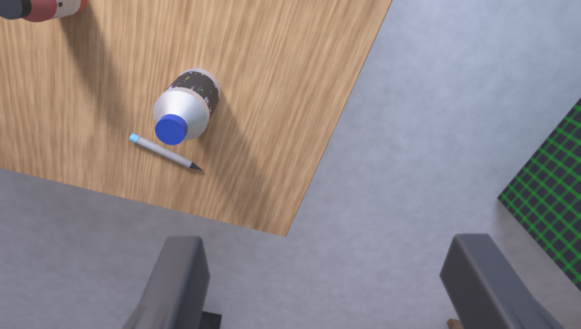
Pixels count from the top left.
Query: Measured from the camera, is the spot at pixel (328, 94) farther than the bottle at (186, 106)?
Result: yes
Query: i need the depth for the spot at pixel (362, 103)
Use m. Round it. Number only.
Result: 1.2
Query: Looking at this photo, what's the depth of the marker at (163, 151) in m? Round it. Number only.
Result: 0.5
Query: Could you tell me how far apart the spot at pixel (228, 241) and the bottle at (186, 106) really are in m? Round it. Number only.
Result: 1.3
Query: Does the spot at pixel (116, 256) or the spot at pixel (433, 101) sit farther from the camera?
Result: spot at pixel (116, 256)
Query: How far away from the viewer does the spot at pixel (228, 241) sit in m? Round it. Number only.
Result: 1.6
